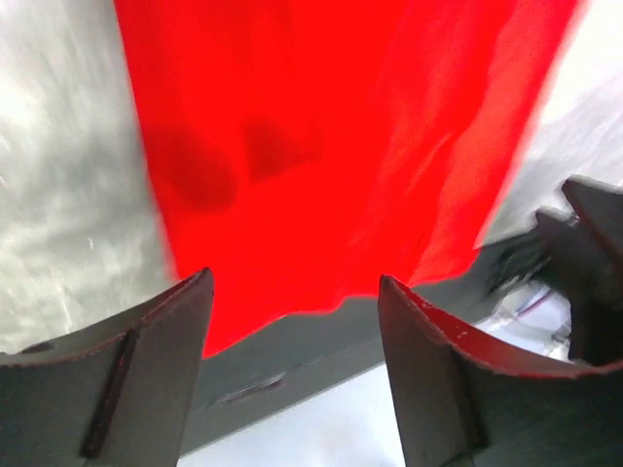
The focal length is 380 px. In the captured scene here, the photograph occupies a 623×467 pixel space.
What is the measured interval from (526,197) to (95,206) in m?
0.376

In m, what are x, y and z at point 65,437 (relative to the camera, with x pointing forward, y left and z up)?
(0.064, 0.042, -0.034)

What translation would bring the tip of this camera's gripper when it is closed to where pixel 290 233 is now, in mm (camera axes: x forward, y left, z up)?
(86, 6, 19)

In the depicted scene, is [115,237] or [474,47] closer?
[115,237]

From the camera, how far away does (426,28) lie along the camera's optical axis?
0.209m

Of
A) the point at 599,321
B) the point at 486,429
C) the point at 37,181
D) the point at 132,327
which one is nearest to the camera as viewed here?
the point at 486,429

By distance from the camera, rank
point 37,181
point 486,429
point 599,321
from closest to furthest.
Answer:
point 486,429 → point 37,181 → point 599,321

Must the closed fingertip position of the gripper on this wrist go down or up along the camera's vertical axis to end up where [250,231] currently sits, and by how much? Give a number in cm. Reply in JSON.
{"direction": "up", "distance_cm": 2.0}

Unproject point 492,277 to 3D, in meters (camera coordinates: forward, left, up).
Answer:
(0.429, -0.206, -0.047)

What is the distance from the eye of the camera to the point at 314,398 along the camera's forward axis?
362 mm

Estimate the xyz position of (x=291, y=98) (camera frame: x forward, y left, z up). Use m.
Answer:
(0.189, 0.009, 0.068)

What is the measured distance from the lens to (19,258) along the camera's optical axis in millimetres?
164

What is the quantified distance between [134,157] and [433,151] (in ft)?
0.635

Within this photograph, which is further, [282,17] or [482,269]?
[482,269]

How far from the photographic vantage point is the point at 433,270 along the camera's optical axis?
1.136ft

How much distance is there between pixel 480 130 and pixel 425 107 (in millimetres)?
69

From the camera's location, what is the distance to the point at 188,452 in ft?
0.982

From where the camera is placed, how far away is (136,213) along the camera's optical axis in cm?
18.1

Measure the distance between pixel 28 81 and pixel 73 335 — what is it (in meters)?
0.103

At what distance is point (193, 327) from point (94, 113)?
9.5 centimetres

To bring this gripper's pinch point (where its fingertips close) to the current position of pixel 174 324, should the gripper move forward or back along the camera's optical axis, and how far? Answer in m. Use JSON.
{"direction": "back", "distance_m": 0.042}

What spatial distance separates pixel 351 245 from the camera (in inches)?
10.64

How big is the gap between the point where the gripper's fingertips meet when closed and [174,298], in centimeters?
5.1

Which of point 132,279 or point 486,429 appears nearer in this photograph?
point 486,429

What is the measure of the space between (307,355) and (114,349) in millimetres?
253

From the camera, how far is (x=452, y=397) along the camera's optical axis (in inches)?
2.85

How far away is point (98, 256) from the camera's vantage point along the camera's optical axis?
182mm
